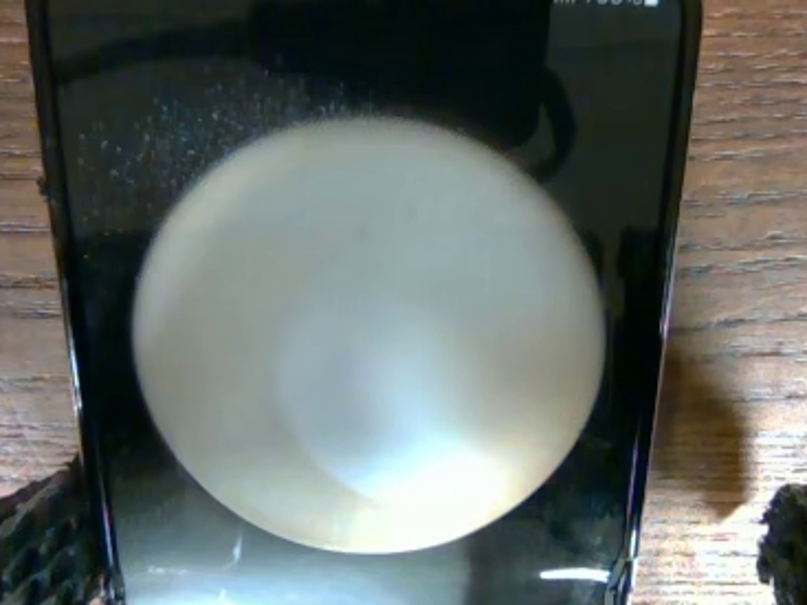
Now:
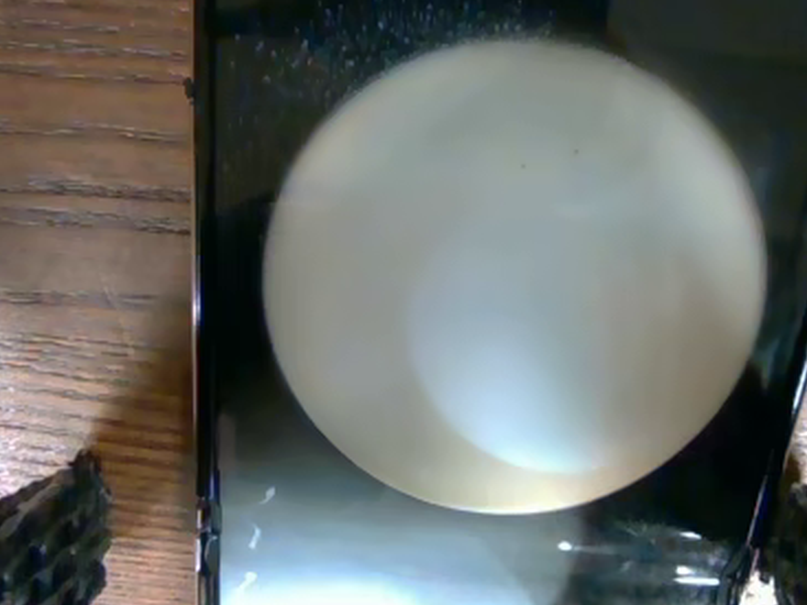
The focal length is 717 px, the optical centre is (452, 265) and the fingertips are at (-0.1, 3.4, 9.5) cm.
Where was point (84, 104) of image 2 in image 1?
out of view
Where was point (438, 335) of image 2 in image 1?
[307, 394]
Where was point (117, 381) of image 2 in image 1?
[16, 461]
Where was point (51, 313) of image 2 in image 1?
out of view
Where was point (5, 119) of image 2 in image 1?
out of view
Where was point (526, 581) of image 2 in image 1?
out of view
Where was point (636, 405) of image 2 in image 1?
[506, 442]
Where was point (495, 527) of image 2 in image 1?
[388, 565]
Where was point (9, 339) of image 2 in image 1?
out of view
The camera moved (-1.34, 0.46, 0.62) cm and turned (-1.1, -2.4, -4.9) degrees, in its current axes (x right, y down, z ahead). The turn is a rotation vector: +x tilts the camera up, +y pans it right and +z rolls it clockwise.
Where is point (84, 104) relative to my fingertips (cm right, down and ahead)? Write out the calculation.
Match in image 1: out of view, so can't triangulate
Depth ≈ 8.3 cm
Right of the camera = (x − centre x) × depth ÷ focal length = (84 − 452) × 8.3 ÷ 717 = -4.3 cm
Down from the camera = (y − centre y) × depth ÷ focal length = (104 − 265) × 8.3 ÷ 717 = -1.9 cm
Offset = (right, down, depth) − fingertips = (-4.3, -1.9, 8.3) − (-0.1, 3.4, 9.5) = (-4.2, -5.3, -1.2) cm
Would closing now pinch that exact spot? no
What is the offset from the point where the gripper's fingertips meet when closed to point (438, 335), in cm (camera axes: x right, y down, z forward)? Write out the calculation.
Match in image 1: (307, 394)
Lens distortion: small
With the camera's turn undone = (307, 394) rotated by (1.1, 2.4, 4.9) degrees = (329, 367)
Disparity in x = 329 − 438 = -109 px
Pixels from centre = 329 − 452 = -123 px
Depth = (focal length × move right − pixels from centre × move ahead) ÷ disparity = (717 × (-1.34) − (-123) × 0.62) ÷ (-109) = (-960.78 − (-76.26)) ÷ (-109) = -884.52 ÷ (-109) = 8.1 cm
Right of the camera = (x − centre x) × depth ÷ focal length = (438 − 452) × 8.1 ÷ 717 = -0.2 cm
Down from the camera = (y − centre y) × depth ÷ focal length = (335 − 265) × 8.1 ÷ 717 = 0.8 cm
Offset = (right, down, depth) − fingertips = (-0.2, 0.8, 8.1) − (-0.1, 3.4, 9.5) = (-0.1, -2.6, -1.4) cm
Would closing now pinch that exact spot? no
